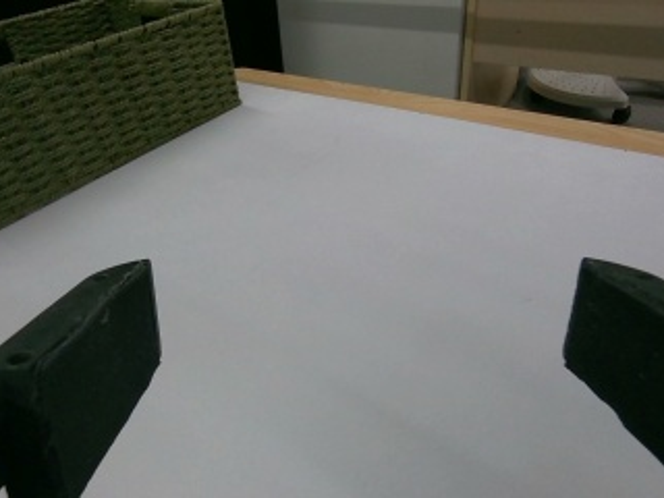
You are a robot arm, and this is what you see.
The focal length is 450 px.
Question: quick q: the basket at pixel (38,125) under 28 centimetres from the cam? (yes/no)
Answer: no

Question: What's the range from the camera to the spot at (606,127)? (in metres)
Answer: 0.470

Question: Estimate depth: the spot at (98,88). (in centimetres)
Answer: 42.4

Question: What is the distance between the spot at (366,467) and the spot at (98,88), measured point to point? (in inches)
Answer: 16.2

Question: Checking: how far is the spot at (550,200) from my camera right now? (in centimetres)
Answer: 35.1

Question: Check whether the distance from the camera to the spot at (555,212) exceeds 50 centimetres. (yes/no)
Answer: no

